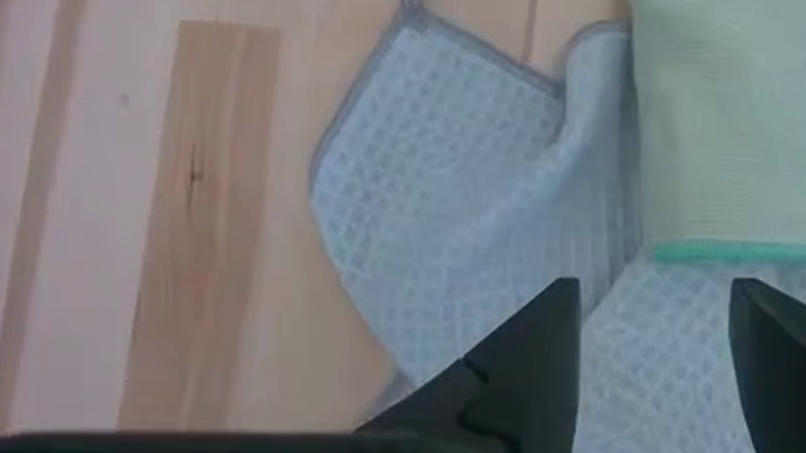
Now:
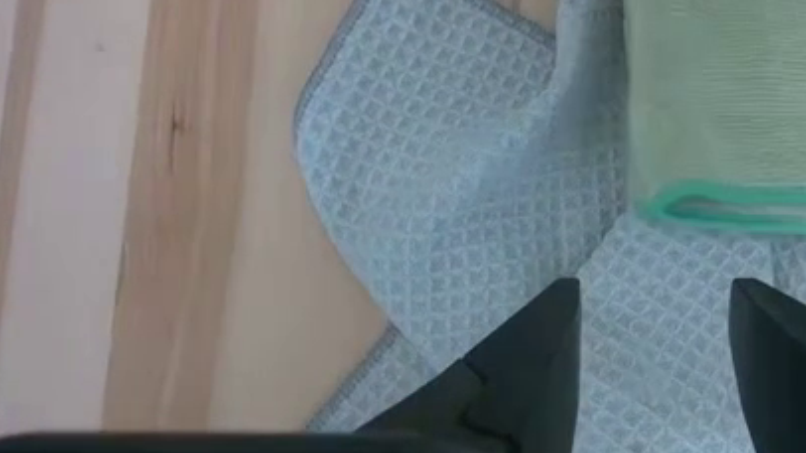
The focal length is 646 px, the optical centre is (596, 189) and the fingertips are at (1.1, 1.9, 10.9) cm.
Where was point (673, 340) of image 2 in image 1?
[682, 388]
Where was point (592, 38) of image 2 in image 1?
[601, 91]
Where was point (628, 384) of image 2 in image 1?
[635, 434]
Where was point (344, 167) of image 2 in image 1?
[359, 217]
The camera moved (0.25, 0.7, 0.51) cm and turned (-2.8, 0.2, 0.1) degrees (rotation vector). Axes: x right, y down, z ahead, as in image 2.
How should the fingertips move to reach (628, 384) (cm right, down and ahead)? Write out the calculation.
In image 1: (635, 434)
Lens distortion: small, but the point shifts too little to triangulate reliably
Estimated depth ~ 23.3 cm
Right of the camera = (x - centre x) * depth / focal length = (628 - 596) * 23.3 / 646 = 1.2 cm
Down from the camera = (y - centre y) * depth / focal length = (384 - 189) * 23.3 / 646 = 7.0 cm
From the fingertips = (right, down, depth) - fingertips = (1.2, 7.0, 23.3) - (1.1, 1.9, 10.9) = (0.1, 5.1, 12.4) cm
Between the fingers? no
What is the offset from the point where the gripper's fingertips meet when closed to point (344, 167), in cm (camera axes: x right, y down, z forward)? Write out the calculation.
In image 1: (359, 217)
Lens distortion: small
With the camera's turn undone = (359, 217) rotated by (2.8, -0.2, -0.1) degrees = (357, 186)
Shift in y = 186 - 167 = 19 px
Pixels from centre = 186 - 189 = -3 px
Depth = (focal length * move down - pixels from centre * move ahead) / shift = (646 * 0.7 - (-3) * 0.51) / 19 = (452.2 - (-1.53)) / 19 = 453.73 / 19 = 23.9 cm
Right of the camera = (x - centre x) * depth / focal length = (344 - 596) * 23.9 / 646 = -9.3 cm
Down from the camera = (y - centre y) * depth / focal length = (167 - 189) * 23.9 / 646 = -0.8 cm
From the fingertips = (right, down, depth) - fingertips = (-9.3, -0.8, 23.9) - (1.1, 1.9, 10.9) = (-10.4, -2.7, 13.0) cm
Between the fingers? no
